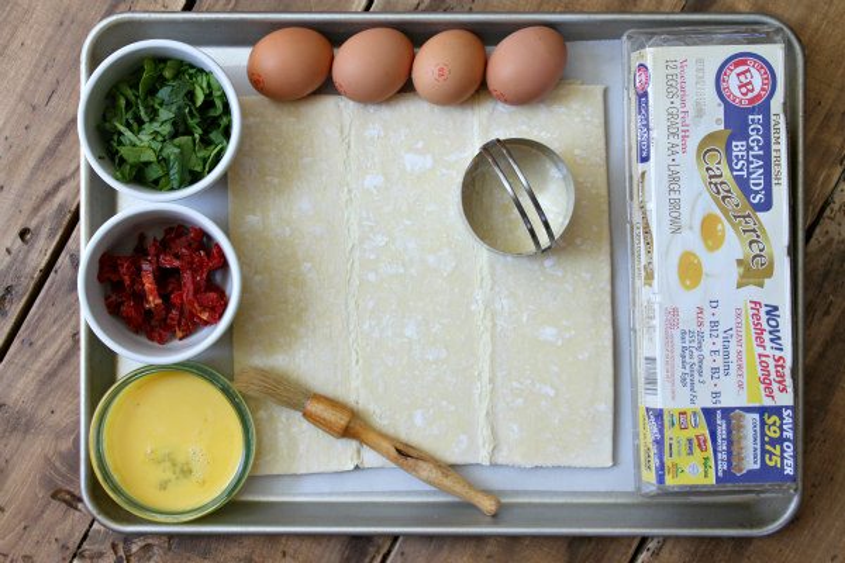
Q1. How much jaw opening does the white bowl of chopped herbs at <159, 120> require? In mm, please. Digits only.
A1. 96

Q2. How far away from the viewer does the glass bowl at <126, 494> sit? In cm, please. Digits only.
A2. 76

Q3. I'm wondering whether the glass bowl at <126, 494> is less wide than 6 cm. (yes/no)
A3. no

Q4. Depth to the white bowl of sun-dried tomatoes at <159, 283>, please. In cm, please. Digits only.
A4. 76

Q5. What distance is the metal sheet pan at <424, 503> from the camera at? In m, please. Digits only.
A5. 0.78

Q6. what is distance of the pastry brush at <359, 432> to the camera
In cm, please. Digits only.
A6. 77

